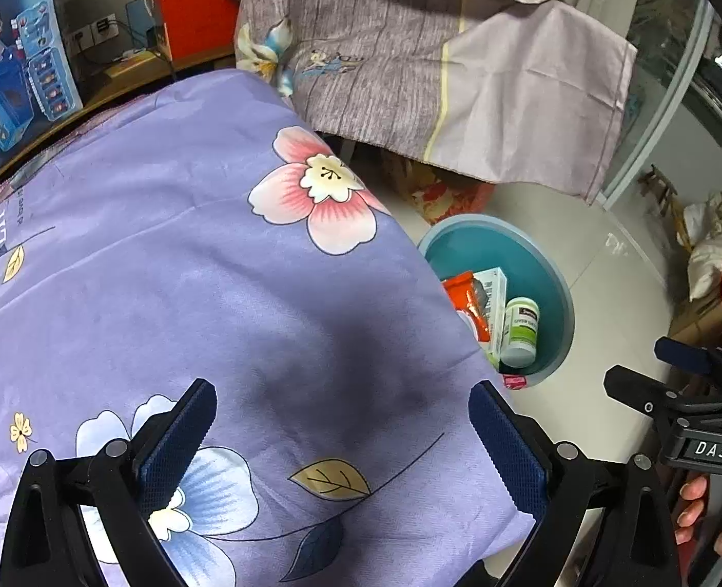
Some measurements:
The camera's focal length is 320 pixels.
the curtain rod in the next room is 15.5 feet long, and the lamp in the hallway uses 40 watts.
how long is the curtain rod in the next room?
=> the curtain rod is 15.5 feet long.
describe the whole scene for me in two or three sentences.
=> a purple cloth with big pink and blue flowers covers most of the view, and two dark gripper fingers stick up from the bottom. to the right, a teal bin on a pale floor holds a white bottle with a green label, a box and an orange packet. a greyish cloth with a yellow stripe hangs at the top, and part of a hand shows at the right edge.
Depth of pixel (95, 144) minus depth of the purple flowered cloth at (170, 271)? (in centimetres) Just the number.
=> 5.7
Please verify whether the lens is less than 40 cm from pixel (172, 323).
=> Yes.
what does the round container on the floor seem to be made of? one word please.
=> plastic
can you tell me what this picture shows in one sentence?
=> a gripper reaches over a purple flowered cloth, with a round teal bin holding a few packaged items on the floor beside it.
